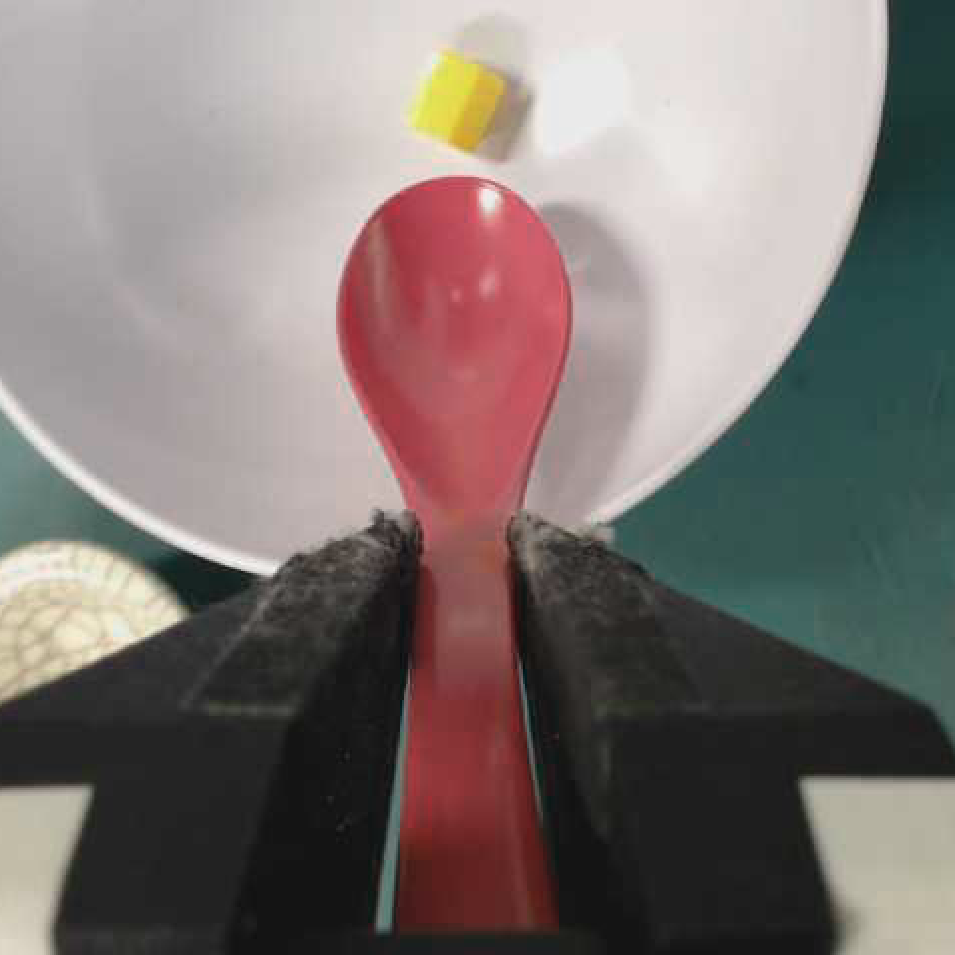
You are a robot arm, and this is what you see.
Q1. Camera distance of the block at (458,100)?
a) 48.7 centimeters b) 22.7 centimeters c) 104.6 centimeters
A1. b

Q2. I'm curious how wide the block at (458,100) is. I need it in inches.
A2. 0.5 inches.

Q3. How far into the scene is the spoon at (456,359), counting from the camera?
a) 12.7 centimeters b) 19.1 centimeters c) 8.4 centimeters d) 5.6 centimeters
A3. b

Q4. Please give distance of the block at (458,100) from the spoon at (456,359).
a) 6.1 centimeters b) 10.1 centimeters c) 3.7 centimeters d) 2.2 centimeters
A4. a

